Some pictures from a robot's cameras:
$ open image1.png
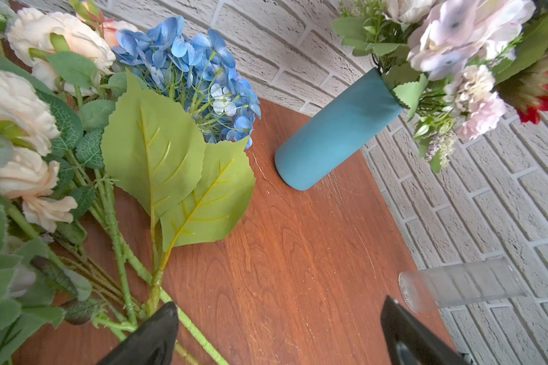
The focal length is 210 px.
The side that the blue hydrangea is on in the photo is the left.
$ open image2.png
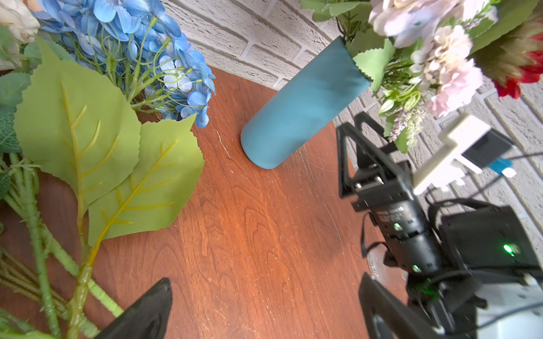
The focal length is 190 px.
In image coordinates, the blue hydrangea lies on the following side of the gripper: left.
